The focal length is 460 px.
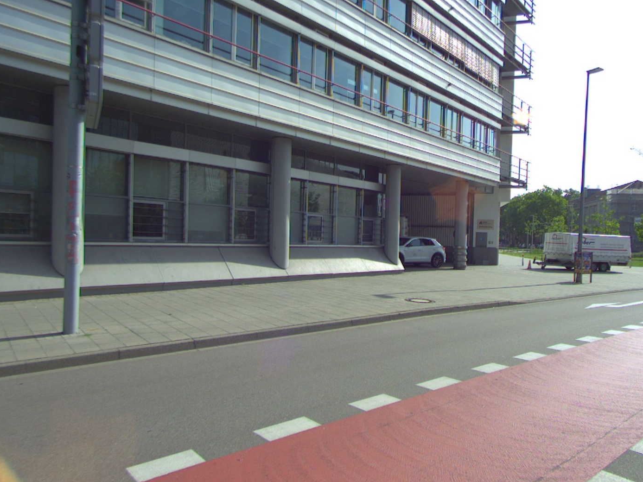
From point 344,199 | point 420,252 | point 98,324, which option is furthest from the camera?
point 420,252

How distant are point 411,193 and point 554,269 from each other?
953 centimetres

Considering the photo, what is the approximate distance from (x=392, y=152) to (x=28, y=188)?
38.9ft

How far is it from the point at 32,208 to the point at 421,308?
28.4ft

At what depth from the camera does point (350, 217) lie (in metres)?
17.9

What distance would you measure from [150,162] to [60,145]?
257 cm

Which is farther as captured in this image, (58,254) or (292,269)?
(292,269)

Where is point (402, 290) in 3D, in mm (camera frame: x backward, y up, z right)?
(-12635, -1304, 2228)

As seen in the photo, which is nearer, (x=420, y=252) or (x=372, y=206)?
(x=372, y=206)

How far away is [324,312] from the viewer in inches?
347

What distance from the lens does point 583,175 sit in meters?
19.0

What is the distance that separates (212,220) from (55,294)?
4.73m

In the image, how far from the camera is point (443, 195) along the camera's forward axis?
29.1 metres

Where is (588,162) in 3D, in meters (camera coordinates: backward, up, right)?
(-18.99, 3.16, 11.17)

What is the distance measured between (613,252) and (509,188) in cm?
665

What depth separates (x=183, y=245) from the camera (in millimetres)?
12484

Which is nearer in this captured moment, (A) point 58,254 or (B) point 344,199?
(A) point 58,254

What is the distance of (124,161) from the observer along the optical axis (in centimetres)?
1171

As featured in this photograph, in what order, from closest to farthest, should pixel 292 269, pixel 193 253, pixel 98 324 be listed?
pixel 98 324 < pixel 193 253 < pixel 292 269

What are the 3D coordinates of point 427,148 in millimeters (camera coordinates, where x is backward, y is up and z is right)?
(-18982, 3702, 4394)

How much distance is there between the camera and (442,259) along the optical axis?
77.4 ft

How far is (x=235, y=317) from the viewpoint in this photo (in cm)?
804

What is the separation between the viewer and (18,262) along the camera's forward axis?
31.3 ft
